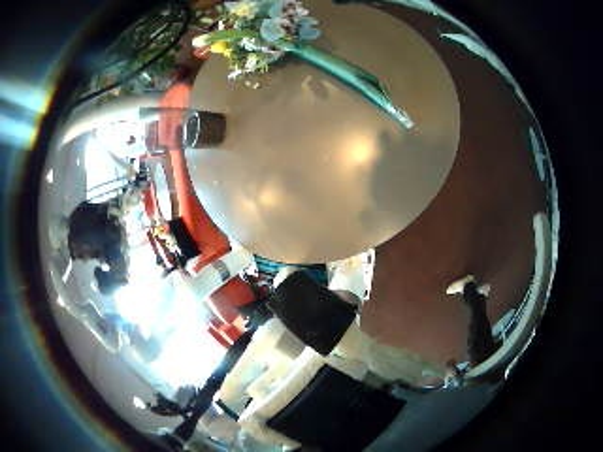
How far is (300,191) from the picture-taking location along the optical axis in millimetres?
309

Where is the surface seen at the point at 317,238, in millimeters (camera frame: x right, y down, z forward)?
(46, 36, 327)

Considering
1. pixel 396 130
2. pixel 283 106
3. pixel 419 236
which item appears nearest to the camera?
pixel 396 130

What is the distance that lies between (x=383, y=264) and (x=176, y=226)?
1714mm

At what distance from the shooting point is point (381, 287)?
1.093 meters

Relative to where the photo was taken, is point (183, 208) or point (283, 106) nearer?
point (283, 106)

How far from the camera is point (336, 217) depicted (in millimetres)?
290

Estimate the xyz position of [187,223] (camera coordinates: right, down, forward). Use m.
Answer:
(-0.883, 0.004, 0.969)

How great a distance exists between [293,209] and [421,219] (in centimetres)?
100.4

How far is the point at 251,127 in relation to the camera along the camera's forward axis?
0.311 meters

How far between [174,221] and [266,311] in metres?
1.117

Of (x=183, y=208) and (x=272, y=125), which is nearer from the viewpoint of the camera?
(x=272, y=125)

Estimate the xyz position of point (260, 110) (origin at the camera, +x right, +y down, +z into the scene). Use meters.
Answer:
(-0.089, -0.274, 0.284)

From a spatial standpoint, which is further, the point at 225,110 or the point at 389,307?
the point at 389,307

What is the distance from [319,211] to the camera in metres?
0.304

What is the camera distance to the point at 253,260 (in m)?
0.580

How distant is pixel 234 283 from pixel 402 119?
82.66 inches

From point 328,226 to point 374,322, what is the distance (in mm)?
1628

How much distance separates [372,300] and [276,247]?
50.74 inches

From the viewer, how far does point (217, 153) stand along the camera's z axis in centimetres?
39.5

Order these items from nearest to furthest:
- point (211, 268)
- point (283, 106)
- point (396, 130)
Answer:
1. point (396, 130)
2. point (283, 106)
3. point (211, 268)

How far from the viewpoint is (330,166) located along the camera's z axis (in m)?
0.262

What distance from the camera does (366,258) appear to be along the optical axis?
0.359 meters
